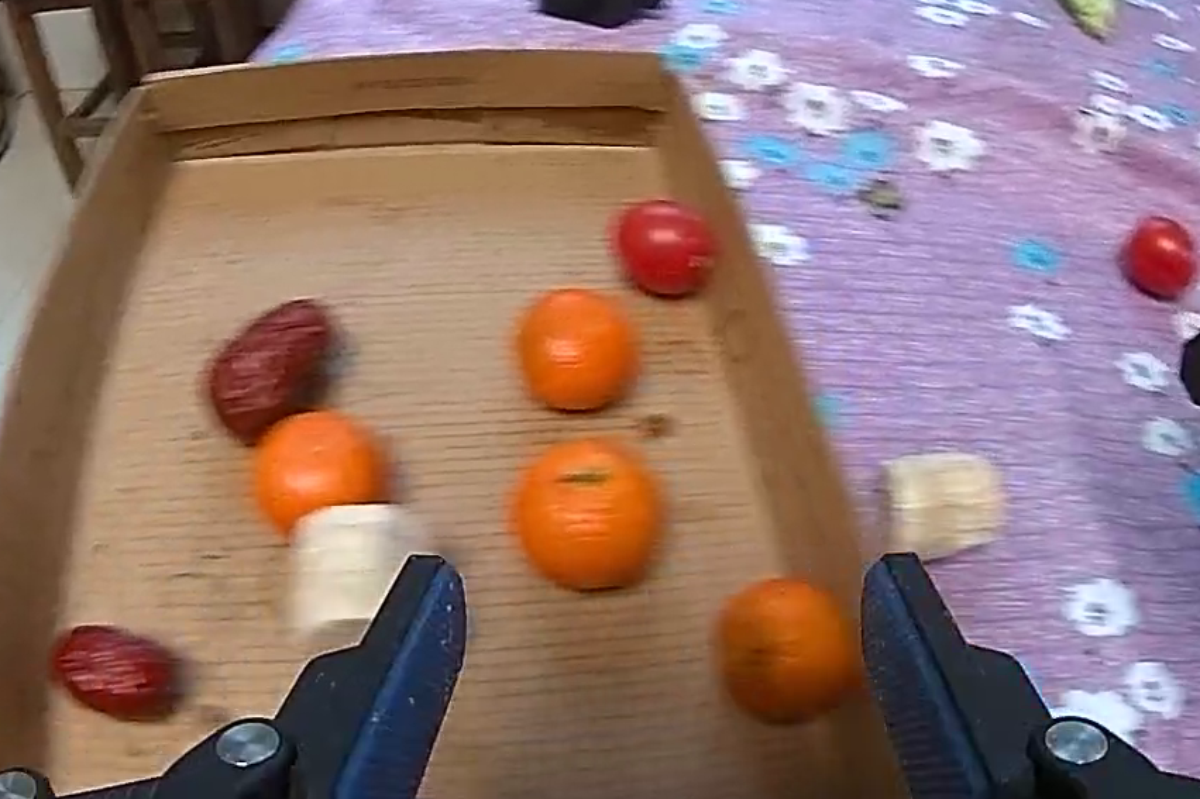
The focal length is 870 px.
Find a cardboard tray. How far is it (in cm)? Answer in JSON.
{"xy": [418, 189], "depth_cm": 29.9}
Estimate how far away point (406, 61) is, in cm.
29.1
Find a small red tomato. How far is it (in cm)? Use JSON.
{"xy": [660, 241], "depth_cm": 26.5}
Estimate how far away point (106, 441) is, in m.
0.21
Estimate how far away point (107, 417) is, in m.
0.22
